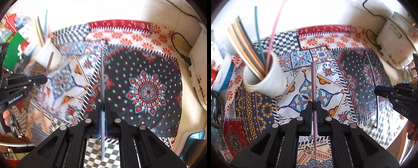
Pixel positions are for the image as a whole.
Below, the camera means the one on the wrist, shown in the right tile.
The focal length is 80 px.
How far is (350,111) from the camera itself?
19.4 cm

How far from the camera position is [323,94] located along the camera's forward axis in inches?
8.19

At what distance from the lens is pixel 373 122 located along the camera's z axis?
0.179m

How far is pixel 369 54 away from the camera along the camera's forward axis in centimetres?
27.8

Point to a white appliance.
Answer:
(395, 42)

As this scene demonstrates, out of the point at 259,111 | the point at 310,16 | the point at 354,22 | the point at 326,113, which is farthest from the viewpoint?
the point at 354,22

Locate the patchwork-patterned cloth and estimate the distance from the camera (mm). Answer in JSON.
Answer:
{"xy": [327, 40], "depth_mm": 286}

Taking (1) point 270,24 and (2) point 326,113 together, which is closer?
(2) point 326,113

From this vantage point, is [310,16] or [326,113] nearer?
[326,113]

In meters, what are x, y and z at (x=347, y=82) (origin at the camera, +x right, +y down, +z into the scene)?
(0.097, -0.003, 0.225)

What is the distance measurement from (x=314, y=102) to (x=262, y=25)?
31.5 centimetres

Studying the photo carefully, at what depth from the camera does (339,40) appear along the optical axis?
0.960ft

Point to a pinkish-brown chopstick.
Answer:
(313, 83)

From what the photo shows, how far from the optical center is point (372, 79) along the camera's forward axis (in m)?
0.233

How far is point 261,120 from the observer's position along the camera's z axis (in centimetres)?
17.1

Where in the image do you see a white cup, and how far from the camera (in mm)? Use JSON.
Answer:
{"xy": [266, 84], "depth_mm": 123}

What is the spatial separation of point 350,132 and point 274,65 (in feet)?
0.488

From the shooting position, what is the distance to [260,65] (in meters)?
0.150

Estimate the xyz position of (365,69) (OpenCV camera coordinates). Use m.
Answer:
(0.187, -0.050, 0.246)

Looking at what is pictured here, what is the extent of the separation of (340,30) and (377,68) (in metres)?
0.233

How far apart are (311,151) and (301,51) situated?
30.7cm
